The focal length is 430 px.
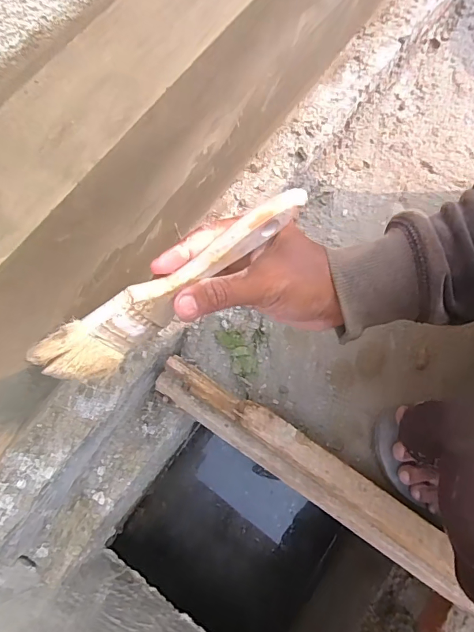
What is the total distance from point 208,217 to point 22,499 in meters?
0.35

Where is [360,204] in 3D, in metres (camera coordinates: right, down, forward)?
(0.162, -0.146, 0.566)

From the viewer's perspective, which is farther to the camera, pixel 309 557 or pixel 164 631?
pixel 309 557

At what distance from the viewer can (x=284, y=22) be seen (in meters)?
0.38

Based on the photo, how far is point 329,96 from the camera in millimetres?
537

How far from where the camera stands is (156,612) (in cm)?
57.4

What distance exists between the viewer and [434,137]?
0.60 metres

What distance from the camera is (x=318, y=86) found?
53.9 centimetres

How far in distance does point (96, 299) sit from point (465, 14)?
2.265ft

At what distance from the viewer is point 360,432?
1.587 feet

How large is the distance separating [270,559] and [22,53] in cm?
97.7

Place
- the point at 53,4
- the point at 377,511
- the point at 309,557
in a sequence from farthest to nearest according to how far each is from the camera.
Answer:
the point at 309,557, the point at 377,511, the point at 53,4

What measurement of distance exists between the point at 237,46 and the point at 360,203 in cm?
28.5

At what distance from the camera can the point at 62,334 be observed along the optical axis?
26.7cm

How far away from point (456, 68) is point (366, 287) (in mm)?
533

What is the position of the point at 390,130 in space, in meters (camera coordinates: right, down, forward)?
(0.210, -0.255, 0.592)

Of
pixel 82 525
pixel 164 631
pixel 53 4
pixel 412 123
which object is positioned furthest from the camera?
pixel 412 123

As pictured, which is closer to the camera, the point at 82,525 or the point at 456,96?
the point at 82,525

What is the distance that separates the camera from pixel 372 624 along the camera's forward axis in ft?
1.92

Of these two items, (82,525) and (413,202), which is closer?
(82,525)

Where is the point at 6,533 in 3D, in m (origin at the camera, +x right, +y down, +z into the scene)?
(-0.225, 0.212, 0.421)

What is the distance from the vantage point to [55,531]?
0.49 metres

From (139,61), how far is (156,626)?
620 mm
